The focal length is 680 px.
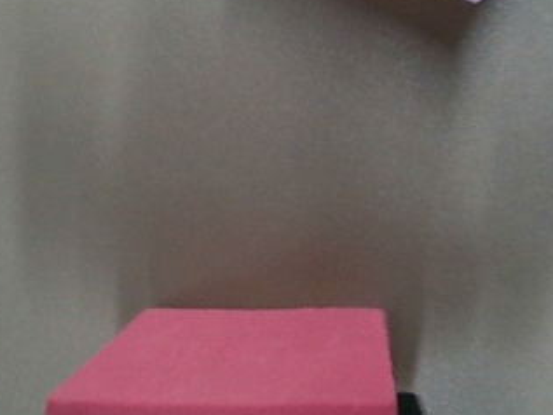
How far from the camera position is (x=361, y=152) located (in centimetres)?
16.7

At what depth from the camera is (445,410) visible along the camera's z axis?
0.171 m

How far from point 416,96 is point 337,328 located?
5.9cm

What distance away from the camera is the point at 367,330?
0.156 metres

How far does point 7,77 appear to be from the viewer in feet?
0.584

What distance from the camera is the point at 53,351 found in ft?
0.609

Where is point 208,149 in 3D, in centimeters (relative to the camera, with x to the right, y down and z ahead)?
(-1.7, -1.5, 17.2)

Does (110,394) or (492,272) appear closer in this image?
(110,394)

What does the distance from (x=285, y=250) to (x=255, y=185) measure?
18 mm

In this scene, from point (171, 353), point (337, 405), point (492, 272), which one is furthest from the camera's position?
point (492, 272)

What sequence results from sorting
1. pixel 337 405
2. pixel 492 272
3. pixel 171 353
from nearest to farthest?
pixel 337 405
pixel 171 353
pixel 492 272

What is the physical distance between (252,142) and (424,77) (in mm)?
45

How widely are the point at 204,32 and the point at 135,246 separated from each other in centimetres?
5.8

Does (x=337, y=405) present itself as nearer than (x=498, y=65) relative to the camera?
Yes

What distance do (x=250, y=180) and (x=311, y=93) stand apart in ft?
0.088

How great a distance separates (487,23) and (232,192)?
0.075 metres

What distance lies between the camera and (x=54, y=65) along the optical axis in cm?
17.6

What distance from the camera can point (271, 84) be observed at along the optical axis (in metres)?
0.168

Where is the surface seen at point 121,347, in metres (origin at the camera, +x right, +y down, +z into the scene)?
(-0.034, 0.031, 0.149)

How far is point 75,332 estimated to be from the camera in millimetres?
184

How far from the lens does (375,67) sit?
0.538ft

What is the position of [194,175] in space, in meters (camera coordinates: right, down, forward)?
(-0.021, -0.008, 0.174)

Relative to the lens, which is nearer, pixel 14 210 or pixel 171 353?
pixel 171 353
